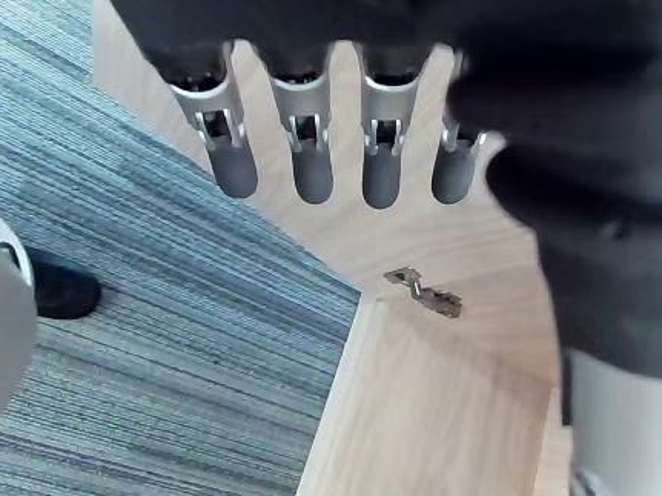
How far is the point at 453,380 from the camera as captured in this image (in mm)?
660

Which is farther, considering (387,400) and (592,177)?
(387,400)

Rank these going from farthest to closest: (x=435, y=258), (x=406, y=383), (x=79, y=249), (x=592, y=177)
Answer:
(x=406, y=383), (x=79, y=249), (x=435, y=258), (x=592, y=177)

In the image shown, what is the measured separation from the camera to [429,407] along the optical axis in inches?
25.00

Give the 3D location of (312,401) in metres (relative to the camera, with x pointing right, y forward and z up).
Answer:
(-0.024, 0.643, -0.215)

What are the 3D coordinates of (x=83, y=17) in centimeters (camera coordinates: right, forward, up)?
(-30.3, 62.6, 28.3)

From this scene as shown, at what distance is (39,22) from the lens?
602 millimetres

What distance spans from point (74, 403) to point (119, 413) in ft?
0.153

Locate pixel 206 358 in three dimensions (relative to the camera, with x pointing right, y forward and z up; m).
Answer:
(-0.156, 0.598, -0.141)

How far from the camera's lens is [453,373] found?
2.171ft

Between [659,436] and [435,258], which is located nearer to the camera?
[659,436]

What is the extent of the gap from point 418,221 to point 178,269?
324mm

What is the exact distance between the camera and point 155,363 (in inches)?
22.50

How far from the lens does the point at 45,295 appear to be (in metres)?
0.510

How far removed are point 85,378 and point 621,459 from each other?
585mm

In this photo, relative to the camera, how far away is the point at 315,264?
69.1 centimetres

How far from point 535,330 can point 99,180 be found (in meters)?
0.557

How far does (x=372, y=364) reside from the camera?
0.615m

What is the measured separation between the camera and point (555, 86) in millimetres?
44

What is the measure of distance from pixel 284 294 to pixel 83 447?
0.293 m

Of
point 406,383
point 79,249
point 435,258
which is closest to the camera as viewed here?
point 435,258

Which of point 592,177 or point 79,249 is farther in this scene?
point 79,249
